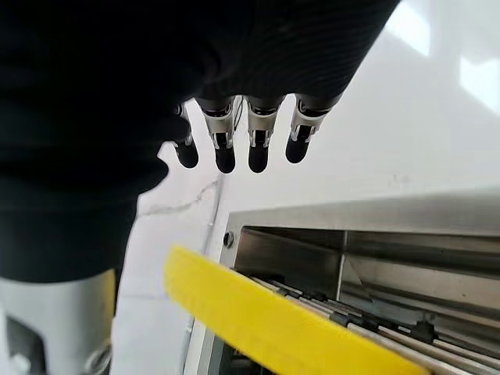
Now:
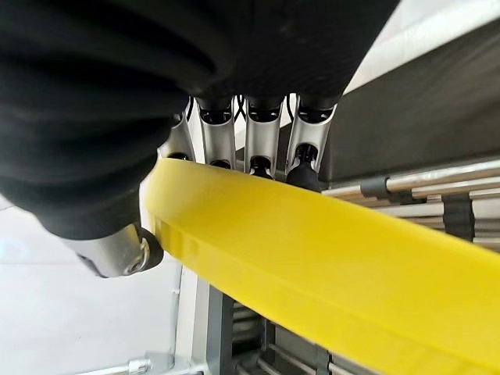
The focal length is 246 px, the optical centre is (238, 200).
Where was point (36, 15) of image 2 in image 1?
on the gripper
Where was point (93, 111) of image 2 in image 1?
on the gripper
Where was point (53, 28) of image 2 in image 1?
on the gripper
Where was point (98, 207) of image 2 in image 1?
on the gripper
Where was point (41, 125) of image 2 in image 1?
on the gripper
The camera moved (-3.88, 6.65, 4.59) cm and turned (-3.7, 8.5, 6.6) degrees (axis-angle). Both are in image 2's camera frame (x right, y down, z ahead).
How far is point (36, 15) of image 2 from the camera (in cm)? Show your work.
Same point in image 1: it moves with the camera, so can't triangulate
Estimated depth ≈ 3.4 cm
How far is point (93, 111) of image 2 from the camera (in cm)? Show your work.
Same point in image 1: it moves with the camera, so can't triangulate
Estimated depth ≈ 4.5 cm
